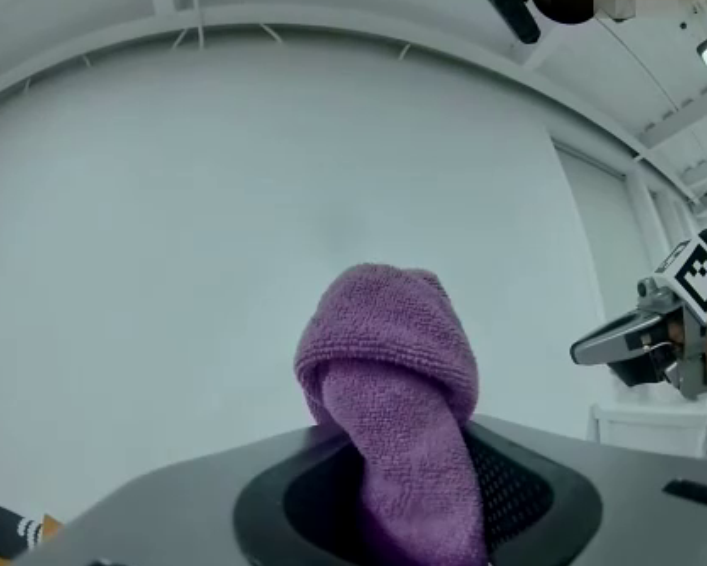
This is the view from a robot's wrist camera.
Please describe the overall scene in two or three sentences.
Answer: A folded purple cloth stands upright in the foreground, in front of a dark opening set in a grey surface. Behind it is a large, plain, pale wall beneath a white ceiling with beams. At the right-hand edge, there is a mechanical device bearing a black-and-white square pattern.
At what distance from the camera does the cloth at [397, 434] appear?
Answer: That's 3.0 in.
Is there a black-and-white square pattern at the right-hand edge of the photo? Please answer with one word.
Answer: Yes
Calculate the distance from the cloth at [397, 434] to pixel [433, 485].
Answer: Just about 0.9 in.
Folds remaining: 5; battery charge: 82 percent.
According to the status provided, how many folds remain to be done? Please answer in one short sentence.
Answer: There are 5 folds remaining.
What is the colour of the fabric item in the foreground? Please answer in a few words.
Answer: It is purple.
